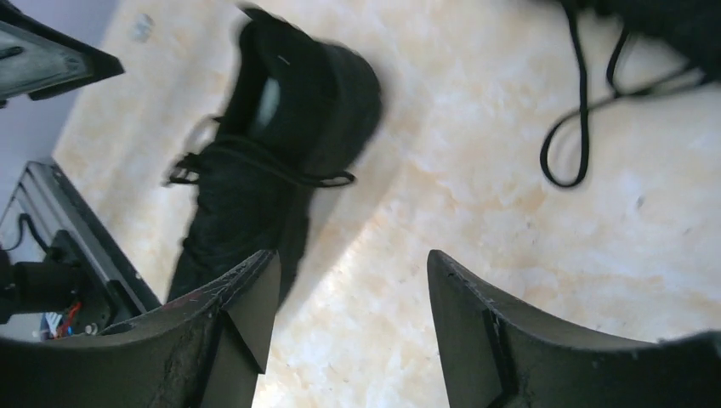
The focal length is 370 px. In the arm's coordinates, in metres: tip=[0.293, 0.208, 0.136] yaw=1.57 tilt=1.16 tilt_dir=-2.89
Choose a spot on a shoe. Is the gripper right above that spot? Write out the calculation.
Shoe: pixel (298, 121)
Going straight down, the gripper lands at: (441, 272)
Error right in the picture ≈ -0.069 m
Error up in the picture ≈ 0.097 m
Picture right, in the arm's axes = (cos(yaw), sin(yaw)) = (cos(1.57), sin(1.57)) = (0.001, 1.000)
Picture up, in the arm's axes = (-sin(yaw), cos(yaw)) = (-1.000, 0.001)
Move = error right × picture right + error up × picture up = -0.069 × (0.001, 1.000) + 0.097 × (-1.000, 0.001) = (-0.097, -0.069) m
New position = tip + move = (0.293, 0.208) + (-0.097, -0.069) = (0.196, 0.139) m
Distance to move = √((-0.097)² + (-0.069)²) = 0.119 m
Lined up (within 0.02 m)? 0.119 ≥ 0.02, so no
